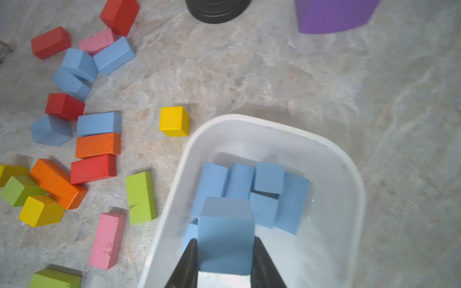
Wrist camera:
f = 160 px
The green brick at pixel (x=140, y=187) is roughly 3.5 centimeters across.
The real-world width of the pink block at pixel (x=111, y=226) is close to 3.3 centimeters.
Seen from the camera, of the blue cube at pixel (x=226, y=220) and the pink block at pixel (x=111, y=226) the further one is the pink block.
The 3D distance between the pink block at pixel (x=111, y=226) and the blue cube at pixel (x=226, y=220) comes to 21.2 centimeters.
